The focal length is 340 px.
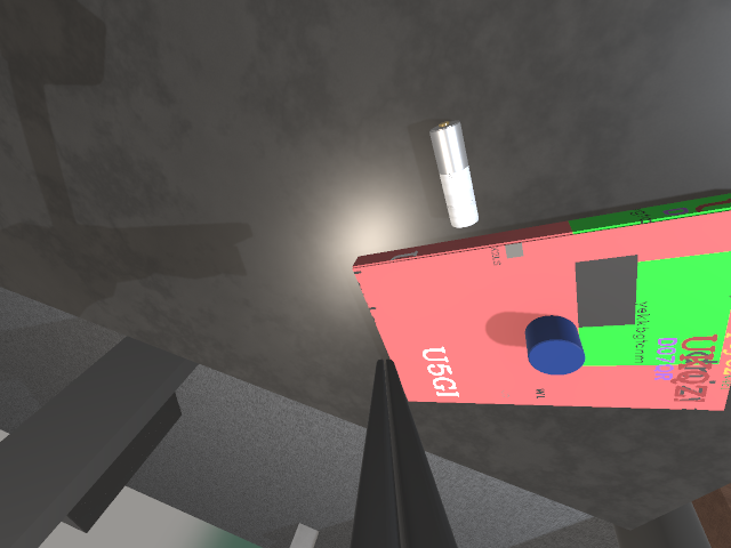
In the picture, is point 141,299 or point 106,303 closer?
point 141,299

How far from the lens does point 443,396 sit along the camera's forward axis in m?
0.256

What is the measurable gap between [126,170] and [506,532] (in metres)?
2.409

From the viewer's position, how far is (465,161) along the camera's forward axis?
16.1cm

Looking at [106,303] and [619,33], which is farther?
[106,303]

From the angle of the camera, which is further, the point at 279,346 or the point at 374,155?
the point at 279,346

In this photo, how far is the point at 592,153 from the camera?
0.503ft

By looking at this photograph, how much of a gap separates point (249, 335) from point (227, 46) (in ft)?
0.723

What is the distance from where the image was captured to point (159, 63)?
0.615 feet

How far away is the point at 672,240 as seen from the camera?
15.1 centimetres

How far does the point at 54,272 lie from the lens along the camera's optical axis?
34.2 cm

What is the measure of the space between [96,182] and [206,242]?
0.092 m

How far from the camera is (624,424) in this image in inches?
9.38

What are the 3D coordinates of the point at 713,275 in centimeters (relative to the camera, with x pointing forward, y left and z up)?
(15.5, -15.9, -0.1)

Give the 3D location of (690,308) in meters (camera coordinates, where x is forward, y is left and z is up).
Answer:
(0.166, -0.159, -0.017)

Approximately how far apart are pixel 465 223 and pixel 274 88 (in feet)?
0.400

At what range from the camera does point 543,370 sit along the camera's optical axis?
18.8cm
